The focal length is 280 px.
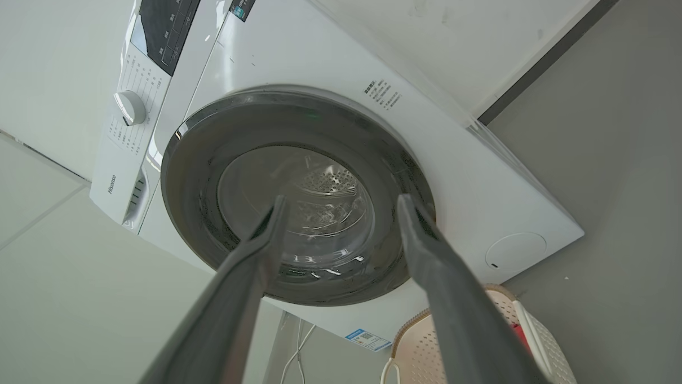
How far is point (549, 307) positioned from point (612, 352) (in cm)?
11.9

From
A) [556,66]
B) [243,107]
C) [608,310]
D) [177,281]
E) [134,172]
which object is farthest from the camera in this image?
[177,281]

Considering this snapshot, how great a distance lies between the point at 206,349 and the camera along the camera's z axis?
0.199 feet

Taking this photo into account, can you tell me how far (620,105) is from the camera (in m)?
0.61

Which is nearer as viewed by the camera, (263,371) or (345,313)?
(345,313)

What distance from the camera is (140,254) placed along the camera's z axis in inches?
45.42

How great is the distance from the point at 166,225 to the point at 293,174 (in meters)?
0.31

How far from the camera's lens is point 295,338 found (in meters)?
1.39

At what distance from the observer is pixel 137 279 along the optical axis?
3.556 feet

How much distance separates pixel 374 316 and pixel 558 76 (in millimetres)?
881

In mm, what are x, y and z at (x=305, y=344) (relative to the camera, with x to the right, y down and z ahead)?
(-165, 697, 1269)

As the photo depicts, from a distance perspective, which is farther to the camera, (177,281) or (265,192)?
(177,281)

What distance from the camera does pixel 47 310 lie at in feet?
2.81

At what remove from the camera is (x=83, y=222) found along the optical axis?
1.12m

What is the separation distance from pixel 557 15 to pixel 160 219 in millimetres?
1185

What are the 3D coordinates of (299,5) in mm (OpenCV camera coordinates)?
(-53, -236, 344)

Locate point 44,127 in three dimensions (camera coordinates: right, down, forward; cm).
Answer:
(-136.5, -29.5, 120.5)

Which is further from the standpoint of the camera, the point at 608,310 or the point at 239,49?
the point at 608,310

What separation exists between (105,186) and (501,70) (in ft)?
3.69

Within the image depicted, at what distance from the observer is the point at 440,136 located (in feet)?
1.39

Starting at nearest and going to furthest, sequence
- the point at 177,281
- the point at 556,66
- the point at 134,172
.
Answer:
the point at 134,172 < the point at 556,66 < the point at 177,281

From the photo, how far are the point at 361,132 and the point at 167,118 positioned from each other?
331 millimetres

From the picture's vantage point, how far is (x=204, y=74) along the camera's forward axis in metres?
0.41
